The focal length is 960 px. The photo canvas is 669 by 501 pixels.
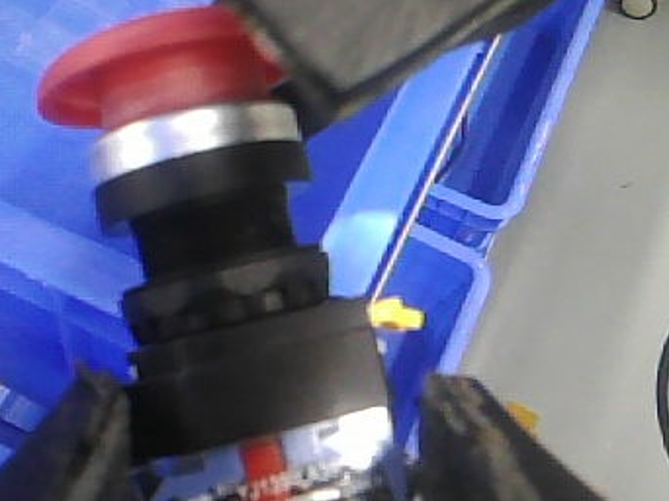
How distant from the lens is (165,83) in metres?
0.116

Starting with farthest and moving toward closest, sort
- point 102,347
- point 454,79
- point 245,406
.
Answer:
point 454,79
point 102,347
point 245,406

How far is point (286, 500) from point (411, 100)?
177 millimetres

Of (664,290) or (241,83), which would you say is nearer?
(241,83)

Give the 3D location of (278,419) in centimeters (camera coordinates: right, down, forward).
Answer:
(-0.7, 2.0, 11.2)

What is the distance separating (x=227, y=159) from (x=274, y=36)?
0.074ft

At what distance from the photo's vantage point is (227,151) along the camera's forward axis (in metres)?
0.116

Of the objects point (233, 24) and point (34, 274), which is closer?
point (233, 24)

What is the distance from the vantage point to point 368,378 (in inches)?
4.55

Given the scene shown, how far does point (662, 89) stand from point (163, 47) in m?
1.372

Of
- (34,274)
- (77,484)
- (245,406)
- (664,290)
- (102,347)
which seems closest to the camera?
(77,484)

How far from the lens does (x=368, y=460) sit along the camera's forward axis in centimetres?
11.5

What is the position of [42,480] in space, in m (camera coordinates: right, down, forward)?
(-0.028, 0.022, 0.090)

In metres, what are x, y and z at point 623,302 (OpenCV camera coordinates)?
(0.345, 0.062, 1.187)

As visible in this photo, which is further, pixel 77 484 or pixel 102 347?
pixel 102 347

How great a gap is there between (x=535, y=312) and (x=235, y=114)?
42.80 inches

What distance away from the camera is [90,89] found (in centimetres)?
12.1

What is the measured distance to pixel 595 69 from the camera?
140.0 cm

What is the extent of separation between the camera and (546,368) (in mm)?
1132

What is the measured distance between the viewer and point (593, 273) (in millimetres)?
1208

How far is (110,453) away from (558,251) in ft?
3.803

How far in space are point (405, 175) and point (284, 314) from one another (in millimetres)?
148

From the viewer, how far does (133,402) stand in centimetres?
11.5
